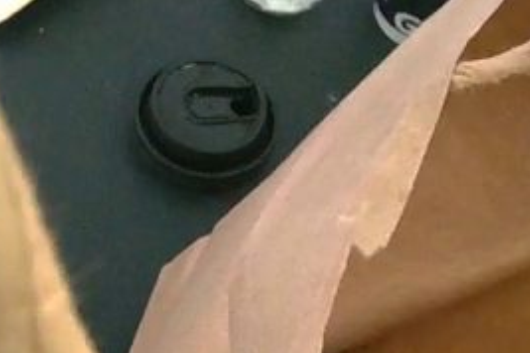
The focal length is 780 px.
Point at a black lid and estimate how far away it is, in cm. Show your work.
Position in the image: (205, 119)
Endpoints: (137, 121), (272, 121)
Size in the image = 272 - 137 = 135 px
True size ~ 8.1 cm
Depth = focal length * true size / size in the image = 780 * 8.1 / 135 = 46.8 cm
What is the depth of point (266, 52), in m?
0.53
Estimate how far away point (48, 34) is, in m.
0.51
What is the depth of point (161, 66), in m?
0.51
